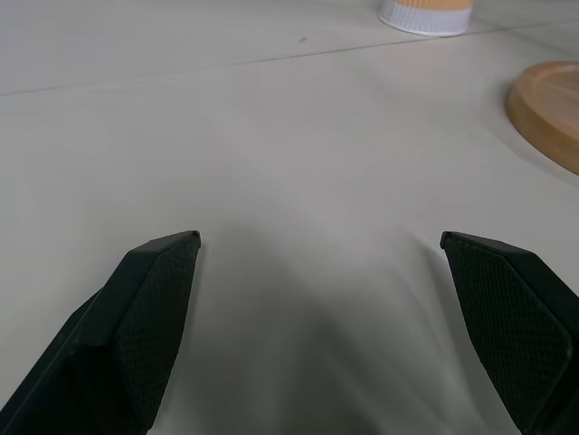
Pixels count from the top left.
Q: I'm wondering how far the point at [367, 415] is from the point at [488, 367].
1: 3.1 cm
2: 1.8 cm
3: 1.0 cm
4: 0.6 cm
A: 1
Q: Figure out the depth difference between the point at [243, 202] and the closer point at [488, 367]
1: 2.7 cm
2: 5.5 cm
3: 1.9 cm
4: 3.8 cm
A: 2
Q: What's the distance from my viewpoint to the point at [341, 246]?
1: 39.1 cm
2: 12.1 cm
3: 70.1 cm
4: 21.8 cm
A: 2
